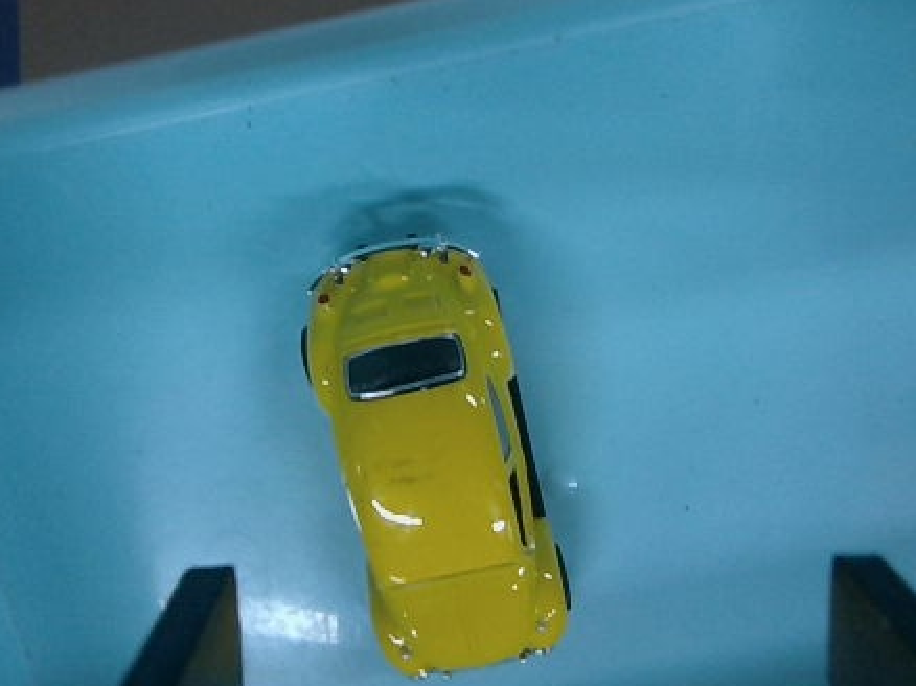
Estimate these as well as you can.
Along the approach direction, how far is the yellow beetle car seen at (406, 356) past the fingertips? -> 1.4 in
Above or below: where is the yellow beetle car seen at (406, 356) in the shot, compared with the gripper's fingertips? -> above
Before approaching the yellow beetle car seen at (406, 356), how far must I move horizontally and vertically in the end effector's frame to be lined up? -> left 0.9 in, up 1.2 in
